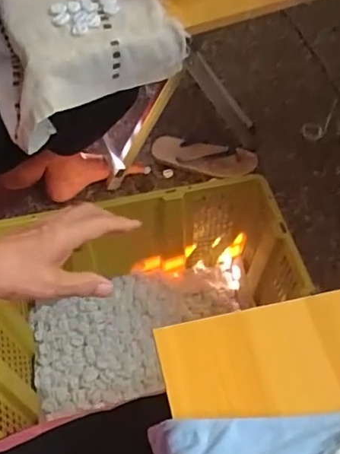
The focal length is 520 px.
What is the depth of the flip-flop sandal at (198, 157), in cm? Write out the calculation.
Edge pixels: (150, 150), (257, 167)
Physical span ~ 25.0 cm
Span in the image = sqrt((257 - 150)**2 + (167 - 150)**2) = 108 px
Distance = focal length * physical span / span in the image = 520 * 25.0 / 108 = 120.4 cm
